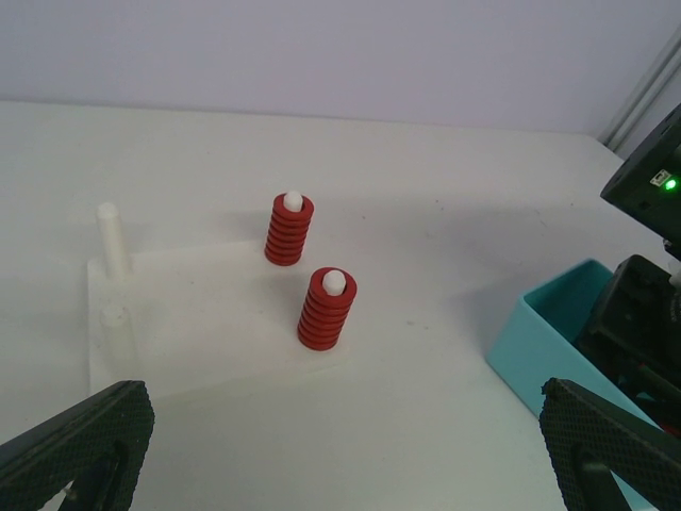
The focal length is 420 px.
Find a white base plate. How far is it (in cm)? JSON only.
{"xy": [214, 311], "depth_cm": 28.6}
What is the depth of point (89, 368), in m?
0.252
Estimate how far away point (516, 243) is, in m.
0.446
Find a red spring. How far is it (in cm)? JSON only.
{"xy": [325, 311], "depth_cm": 25.5}
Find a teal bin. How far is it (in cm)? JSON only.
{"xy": [533, 350], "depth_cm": 28.0}
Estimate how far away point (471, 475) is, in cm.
25.7
